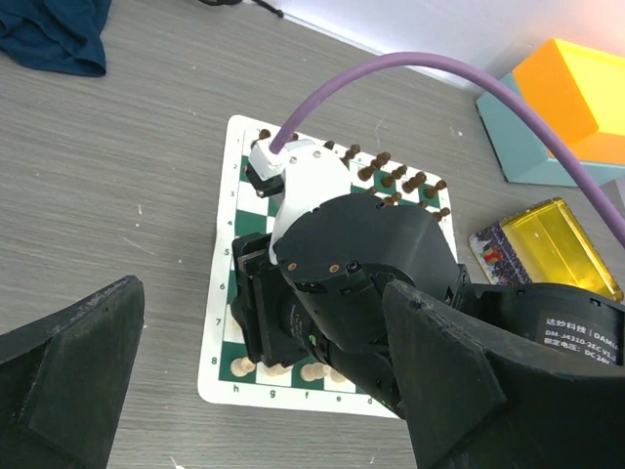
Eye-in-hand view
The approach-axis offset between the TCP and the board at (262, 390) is 2.6 inches.
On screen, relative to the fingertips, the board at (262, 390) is lower.
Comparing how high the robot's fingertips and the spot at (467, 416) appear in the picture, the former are higher.
